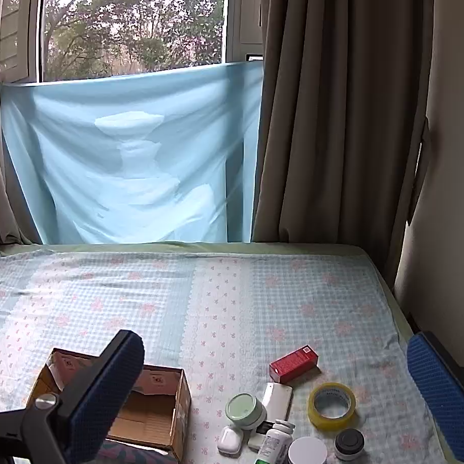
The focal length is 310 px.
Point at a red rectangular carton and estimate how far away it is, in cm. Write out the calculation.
Location: (294, 362)
Endpoints: (270, 377), (317, 353)
Apparent size = √((317 − 270)² + (377 − 353)²) = 53 px
Real size ≈ 10.7 cm
Depth = focal length × real size ÷ apparent size = 310 × 10.7 ÷ 53 = 62.6 cm
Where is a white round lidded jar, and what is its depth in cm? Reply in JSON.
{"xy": [308, 455], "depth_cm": 42.2}
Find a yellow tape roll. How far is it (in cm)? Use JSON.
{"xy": [331, 406], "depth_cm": 54.3}
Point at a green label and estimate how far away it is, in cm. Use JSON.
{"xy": [272, 449], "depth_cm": 42.6}
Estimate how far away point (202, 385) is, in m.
0.583
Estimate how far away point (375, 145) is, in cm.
89.3
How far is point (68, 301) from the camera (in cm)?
75.0
